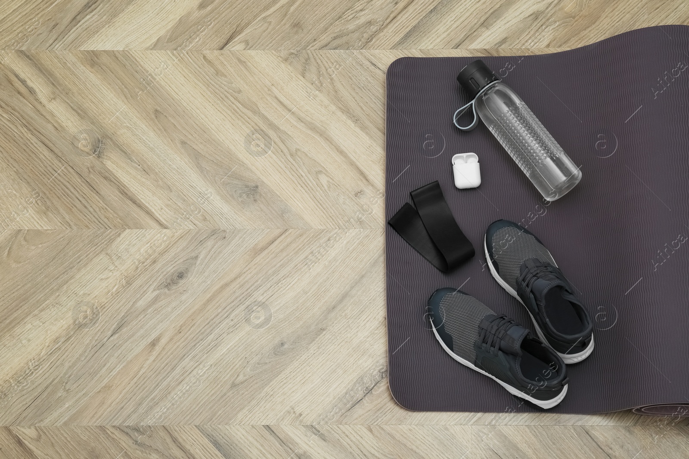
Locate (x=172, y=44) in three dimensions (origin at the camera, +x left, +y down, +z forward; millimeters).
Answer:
(445, -480, 1178)

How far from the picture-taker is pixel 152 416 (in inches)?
41.0

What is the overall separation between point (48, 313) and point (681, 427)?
1.47 meters

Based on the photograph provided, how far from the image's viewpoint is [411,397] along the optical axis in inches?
40.0

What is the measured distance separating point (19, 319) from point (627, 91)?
4.98 feet

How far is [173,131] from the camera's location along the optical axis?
1.14 meters

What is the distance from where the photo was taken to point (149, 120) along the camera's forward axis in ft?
3.76

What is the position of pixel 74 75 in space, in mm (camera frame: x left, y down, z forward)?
(694, -395, 1170)

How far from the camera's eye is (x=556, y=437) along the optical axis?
101 cm

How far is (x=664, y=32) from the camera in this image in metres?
1.03

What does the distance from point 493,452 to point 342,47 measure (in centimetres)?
103

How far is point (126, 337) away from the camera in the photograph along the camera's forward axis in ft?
3.52

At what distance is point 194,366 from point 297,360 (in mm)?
239

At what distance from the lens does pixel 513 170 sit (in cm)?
108

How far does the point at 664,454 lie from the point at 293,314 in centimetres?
87

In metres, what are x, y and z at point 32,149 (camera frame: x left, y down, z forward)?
(0.78, -0.20, 1.15)

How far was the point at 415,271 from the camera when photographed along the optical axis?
1.06 metres

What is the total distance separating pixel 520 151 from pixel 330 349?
25.4 inches
